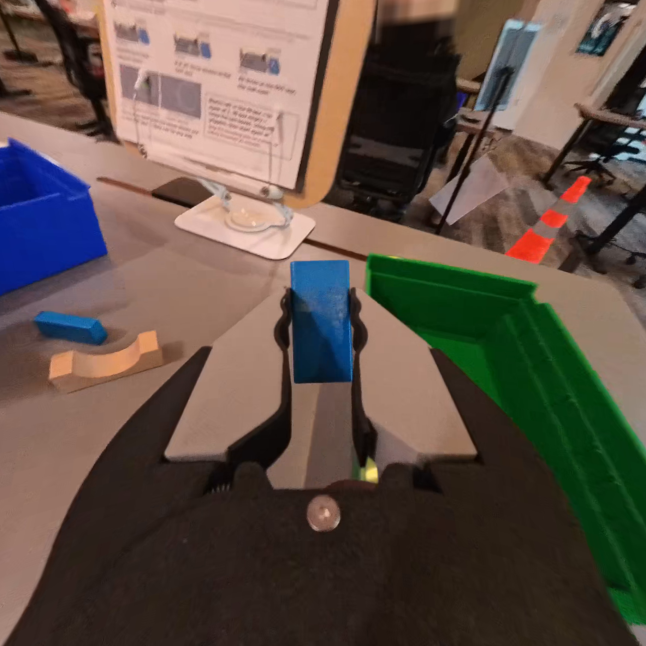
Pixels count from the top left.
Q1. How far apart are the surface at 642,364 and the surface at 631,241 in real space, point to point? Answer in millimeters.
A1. It's about 3415 millimeters.

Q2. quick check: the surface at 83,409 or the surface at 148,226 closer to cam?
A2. Going with the surface at 83,409.

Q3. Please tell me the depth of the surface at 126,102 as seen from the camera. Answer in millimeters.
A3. Close to 381 millimeters.

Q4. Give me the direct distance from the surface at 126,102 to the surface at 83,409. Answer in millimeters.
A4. Close to 400 millimeters.

